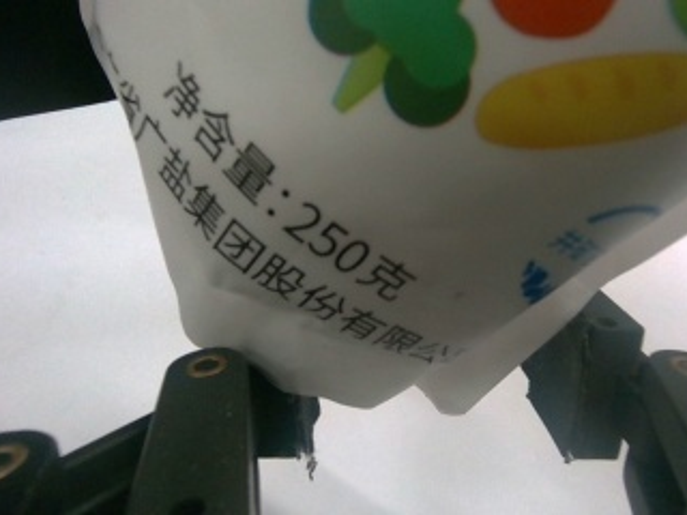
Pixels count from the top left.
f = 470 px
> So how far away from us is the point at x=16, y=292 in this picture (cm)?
About 20.7 cm.
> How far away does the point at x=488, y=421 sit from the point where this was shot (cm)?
Its depth is about 16.7 cm.
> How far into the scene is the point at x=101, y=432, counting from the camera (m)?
0.158 m from the camera.
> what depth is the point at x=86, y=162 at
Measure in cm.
Roughly 30.4 cm.
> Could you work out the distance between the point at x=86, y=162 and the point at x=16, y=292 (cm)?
12.4 cm
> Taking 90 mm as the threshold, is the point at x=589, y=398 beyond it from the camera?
No
